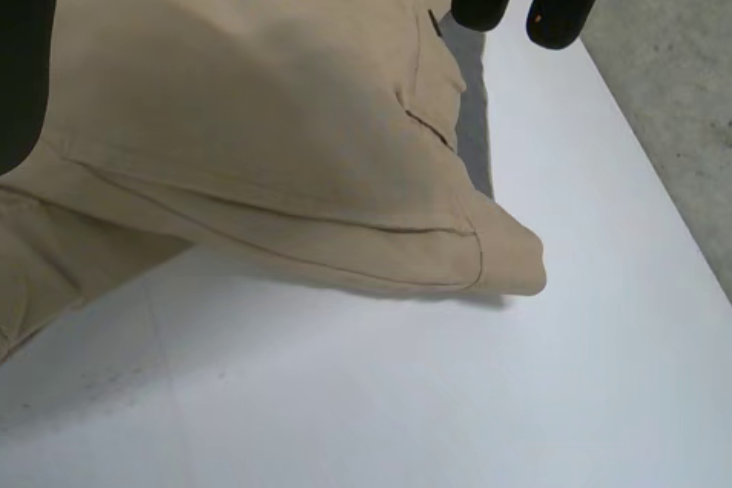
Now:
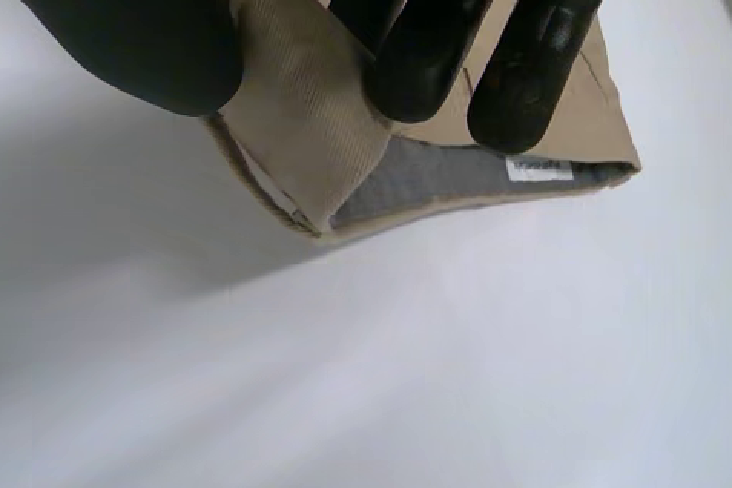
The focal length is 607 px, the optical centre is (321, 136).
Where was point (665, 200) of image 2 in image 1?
[610, 400]
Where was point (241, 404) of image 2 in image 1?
out of view
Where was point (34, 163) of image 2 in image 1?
out of view
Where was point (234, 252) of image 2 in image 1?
out of view
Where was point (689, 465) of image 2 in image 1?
out of view
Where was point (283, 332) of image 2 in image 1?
out of view
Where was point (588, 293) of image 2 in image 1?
out of view
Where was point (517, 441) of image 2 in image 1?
out of view
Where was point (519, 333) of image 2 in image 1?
out of view
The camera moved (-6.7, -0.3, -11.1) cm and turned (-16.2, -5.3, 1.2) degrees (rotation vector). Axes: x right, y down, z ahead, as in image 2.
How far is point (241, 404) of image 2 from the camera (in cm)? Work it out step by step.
Same point in image 1: out of view, so can't triangulate
Depth by eye ≈ 21.8 cm
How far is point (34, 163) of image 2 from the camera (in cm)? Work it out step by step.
Same point in image 1: out of view, so can't triangulate
Depth by eye ≈ 20.4 cm
